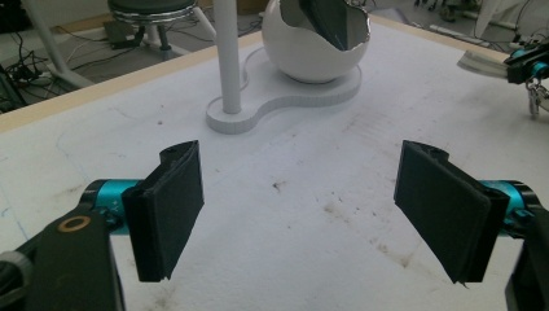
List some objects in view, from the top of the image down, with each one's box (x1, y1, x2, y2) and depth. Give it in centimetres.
white round bowl: [263, 0, 369, 83]; 31.4 cm
white stand: [206, 0, 361, 135]; 35.4 cm
white stand: [22, 0, 93, 88]; 147.8 cm
black object: [104, 21, 141, 49]; 191.4 cm
black object: [0, 141, 203, 311]; 6.4 cm
black object: [395, 141, 509, 282]; 8.9 cm

